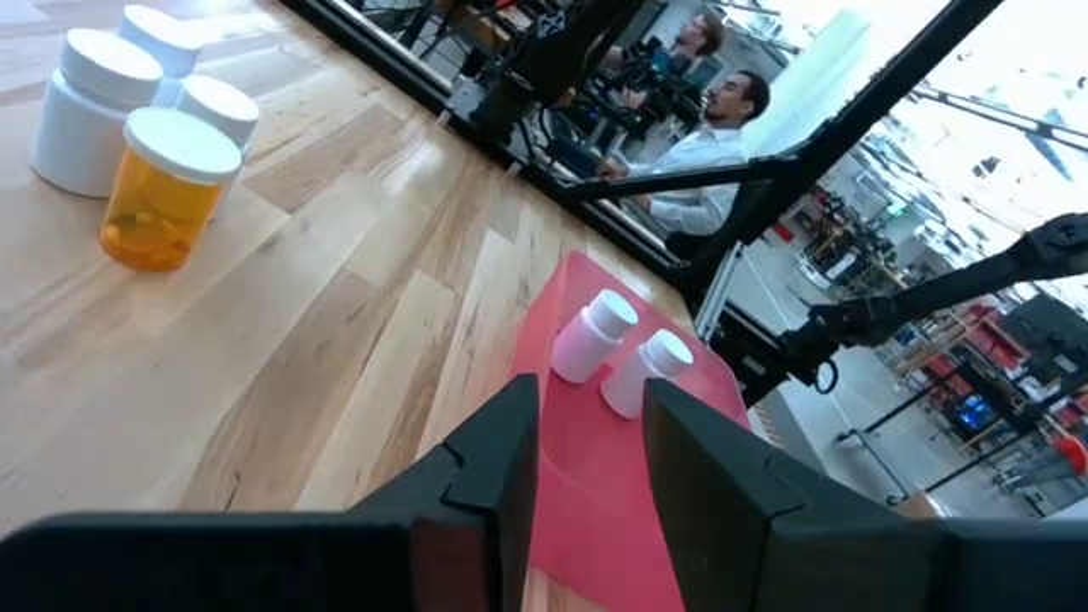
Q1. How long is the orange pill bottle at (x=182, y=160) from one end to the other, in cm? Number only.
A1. 7.8

